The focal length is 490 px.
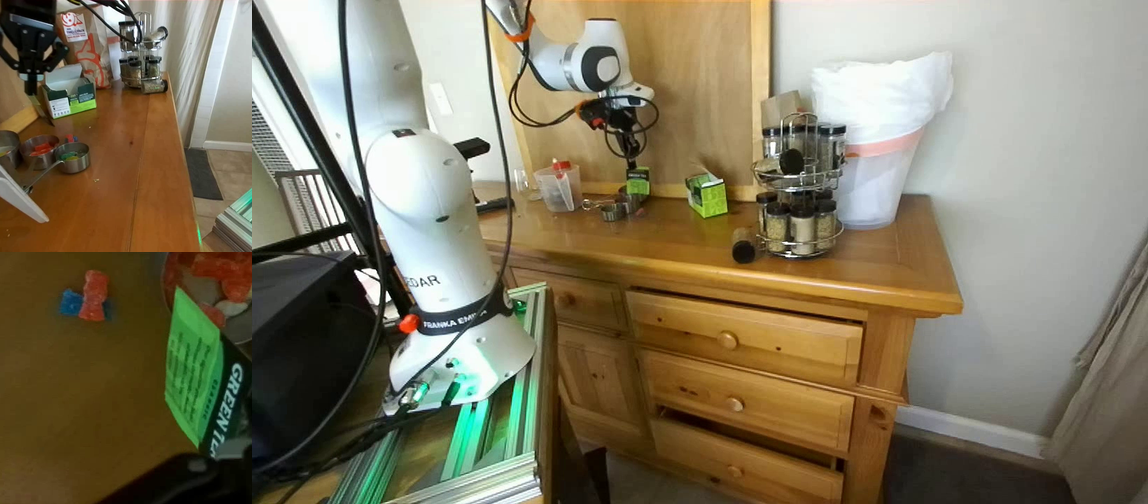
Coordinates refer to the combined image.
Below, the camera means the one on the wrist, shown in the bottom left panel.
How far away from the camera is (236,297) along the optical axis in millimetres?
265

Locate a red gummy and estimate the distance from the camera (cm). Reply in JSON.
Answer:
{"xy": [94, 292], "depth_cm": 25.3}

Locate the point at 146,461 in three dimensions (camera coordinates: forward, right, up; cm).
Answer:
(31.8, 1.4, -5.4)

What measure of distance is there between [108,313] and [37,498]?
0.13m

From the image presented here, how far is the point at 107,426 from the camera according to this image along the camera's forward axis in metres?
0.30

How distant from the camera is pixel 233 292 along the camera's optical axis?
0.864 feet

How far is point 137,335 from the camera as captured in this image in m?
0.28

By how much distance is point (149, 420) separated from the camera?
12.01 inches

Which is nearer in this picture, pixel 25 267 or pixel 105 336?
pixel 25 267

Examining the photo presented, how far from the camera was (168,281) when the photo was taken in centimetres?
24.2

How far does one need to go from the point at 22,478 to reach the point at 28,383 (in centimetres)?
6.4

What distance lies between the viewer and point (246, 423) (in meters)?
0.15

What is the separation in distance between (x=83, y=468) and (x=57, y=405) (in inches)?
1.87

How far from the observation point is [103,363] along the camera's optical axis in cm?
28.4

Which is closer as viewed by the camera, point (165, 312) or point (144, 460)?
point (165, 312)

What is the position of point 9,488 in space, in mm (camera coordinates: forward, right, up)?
(312, -71, -67)

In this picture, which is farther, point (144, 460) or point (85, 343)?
point (144, 460)

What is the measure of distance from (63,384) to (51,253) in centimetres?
7.4

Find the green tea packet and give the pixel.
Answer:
(194, 376)
